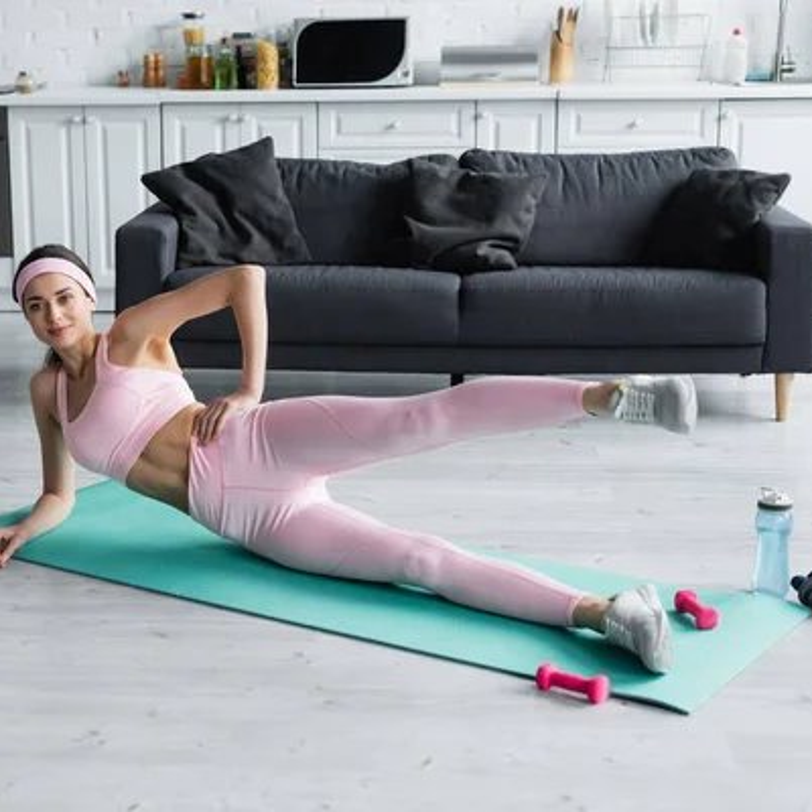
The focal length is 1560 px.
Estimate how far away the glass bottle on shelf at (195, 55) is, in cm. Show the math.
Edge pixels: (194, 12), (198, 89)
Real span ≈ 31.8 cm
Apparent span = √((198 - 194)² + (89 - 12)²) = 77 px
Distance = focal length × real span / apparent span = 1560 × 31.8 / 77 = 644.3 cm
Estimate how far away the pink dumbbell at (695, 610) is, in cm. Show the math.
Edge pixels: (675, 593), (716, 626)
Real span ≈ 10.0 cm
Apparent span = √((716 - 675)² + (626 - 593)²) = 53 px
Distance = focal length × real span / apparent span = 1560 × 10.0 / 53 = 294.3 cm
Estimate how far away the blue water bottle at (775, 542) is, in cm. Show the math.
Edge pixels: (775, 489), (770, 595)
Real span ≈ 20.8 cm
Apparent span = √((775 - 770)² + (595 - 489)²) = 106 px
Distance = focal length × real span / apparent span = 1560 × 20.8 / 106 = 306.1 cm
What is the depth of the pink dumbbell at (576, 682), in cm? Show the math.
Edge pixels: (535, 675), (610, 692)
Real span ≈ 12.7 cm
Apparent span = √((610 - 535)² + (692 - 675)²) = 77 px
Distance = focal length × real span / apparent span = 1560 × 12.7 / 77 = 257.3 cm
